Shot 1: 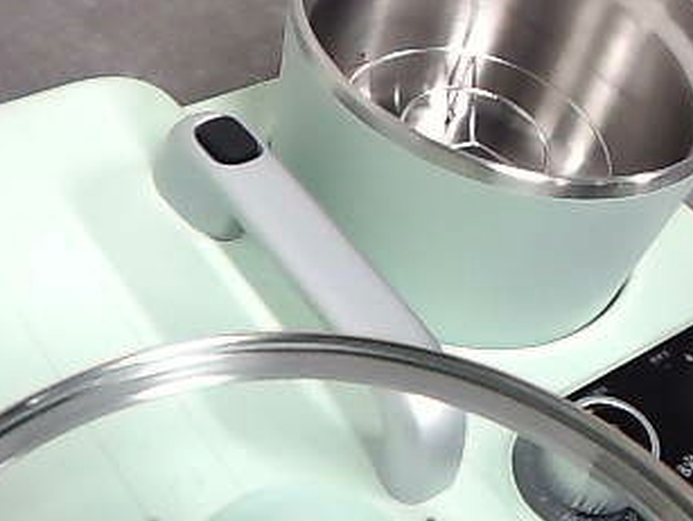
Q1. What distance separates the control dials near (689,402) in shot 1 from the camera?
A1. about 14.7 in

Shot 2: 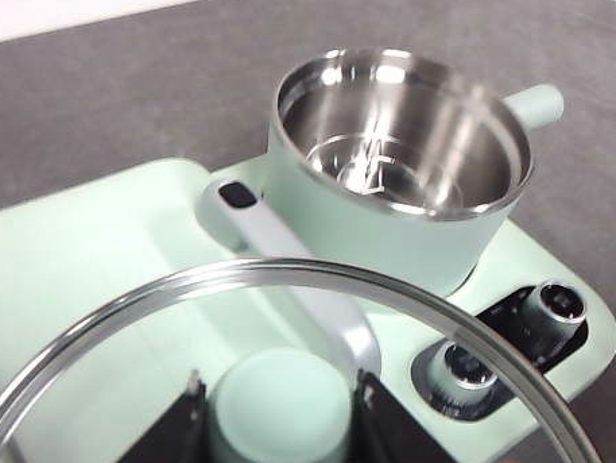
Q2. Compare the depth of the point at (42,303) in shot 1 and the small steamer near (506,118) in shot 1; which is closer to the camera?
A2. the point at (42,303) in shot 1

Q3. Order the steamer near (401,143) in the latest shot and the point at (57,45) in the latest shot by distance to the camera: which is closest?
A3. the steamer near (401,143) in the latest shot

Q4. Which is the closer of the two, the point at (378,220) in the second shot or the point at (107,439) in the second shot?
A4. the point at (107,439) in the second shot

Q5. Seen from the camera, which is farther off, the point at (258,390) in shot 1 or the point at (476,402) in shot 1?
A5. the point at (258,390) in shot 1

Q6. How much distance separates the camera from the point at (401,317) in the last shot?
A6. about 14.7 in

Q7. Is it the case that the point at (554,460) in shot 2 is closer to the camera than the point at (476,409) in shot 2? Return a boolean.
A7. false

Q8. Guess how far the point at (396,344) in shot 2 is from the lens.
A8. about 14.2 in

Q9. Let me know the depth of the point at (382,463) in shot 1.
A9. about 11.4 in

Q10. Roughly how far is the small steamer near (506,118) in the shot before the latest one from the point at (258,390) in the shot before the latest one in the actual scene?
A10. about 7.2 in

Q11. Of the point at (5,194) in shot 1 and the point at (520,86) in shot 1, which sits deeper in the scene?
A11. the point at (520,86) in shot 1

